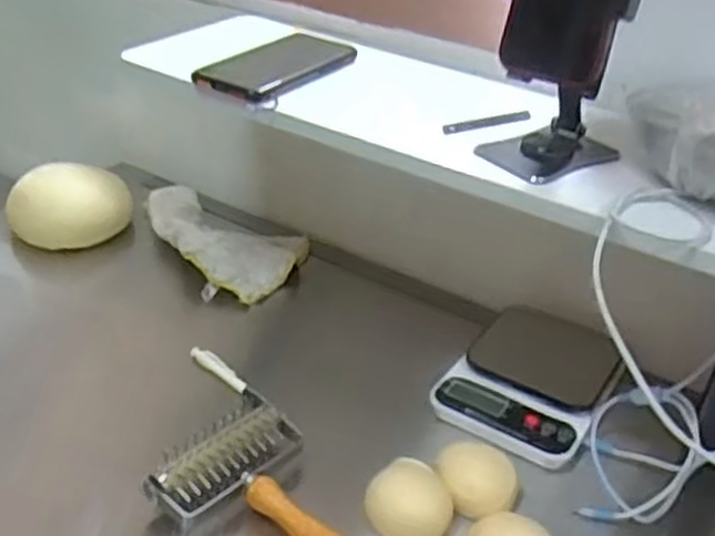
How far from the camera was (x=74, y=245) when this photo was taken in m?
0.957

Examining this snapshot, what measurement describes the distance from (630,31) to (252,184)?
482 millimetres

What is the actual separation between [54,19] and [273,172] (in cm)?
74.9

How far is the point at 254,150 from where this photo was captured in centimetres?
104.1

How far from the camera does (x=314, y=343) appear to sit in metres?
0.984

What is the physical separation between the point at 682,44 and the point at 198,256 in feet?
1.717

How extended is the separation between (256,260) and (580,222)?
43.0 cm

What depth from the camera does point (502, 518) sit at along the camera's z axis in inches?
24.31

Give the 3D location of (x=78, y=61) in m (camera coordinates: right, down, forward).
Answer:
(-0.522, -0.386, 1.543)

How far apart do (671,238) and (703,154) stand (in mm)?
57

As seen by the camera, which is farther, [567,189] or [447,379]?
[447,379]

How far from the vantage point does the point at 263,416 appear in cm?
68.9

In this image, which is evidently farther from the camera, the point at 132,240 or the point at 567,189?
the point at 132,240

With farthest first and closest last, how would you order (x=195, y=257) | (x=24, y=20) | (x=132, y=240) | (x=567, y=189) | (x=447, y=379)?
(x=24, y=20) > (x=132, y=240) > (x=195, y=257) > (x=447, y=379) > (x=567, y=189)

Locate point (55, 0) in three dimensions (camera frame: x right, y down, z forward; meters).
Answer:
(-0.551, -0.490, 1.509)

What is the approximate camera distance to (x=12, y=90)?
1640 mm

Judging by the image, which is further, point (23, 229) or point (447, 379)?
point (23, 229)

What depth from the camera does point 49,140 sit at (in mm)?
1623

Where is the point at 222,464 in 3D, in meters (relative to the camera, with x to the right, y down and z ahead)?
(-0.105, 0.153, 0.646)

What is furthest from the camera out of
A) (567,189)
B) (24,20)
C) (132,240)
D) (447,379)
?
(24,20)

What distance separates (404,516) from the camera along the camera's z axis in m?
0.633

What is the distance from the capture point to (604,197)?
0.602m

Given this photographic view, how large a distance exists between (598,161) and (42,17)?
4.057 feet
